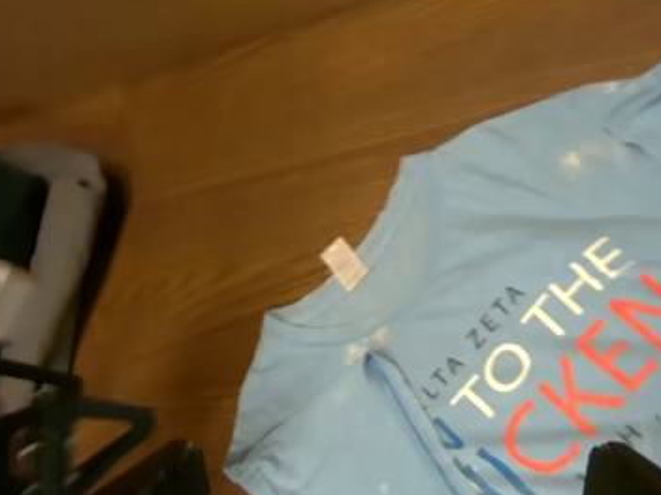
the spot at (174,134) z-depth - 69.9 centimeters.
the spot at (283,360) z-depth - 57.2 centimeters.
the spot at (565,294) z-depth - 47.0 centimeters.
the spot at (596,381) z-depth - 44.5 centimeters.
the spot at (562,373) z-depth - 45.8 centimeters.
